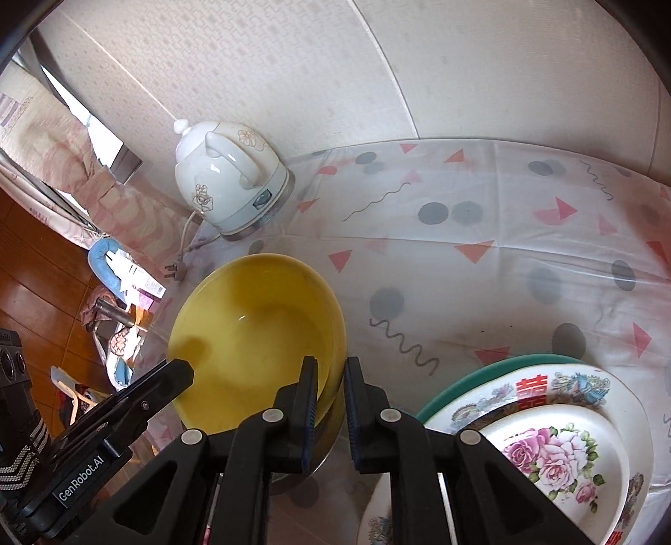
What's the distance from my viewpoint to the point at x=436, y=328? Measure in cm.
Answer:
18.6
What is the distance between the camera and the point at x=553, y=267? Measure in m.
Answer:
0.161
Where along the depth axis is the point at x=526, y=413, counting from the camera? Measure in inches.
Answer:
3.9
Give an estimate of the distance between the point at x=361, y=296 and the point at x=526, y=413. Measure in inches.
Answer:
6.5
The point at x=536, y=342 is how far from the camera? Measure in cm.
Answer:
14.2
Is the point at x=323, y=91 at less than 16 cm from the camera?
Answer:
No
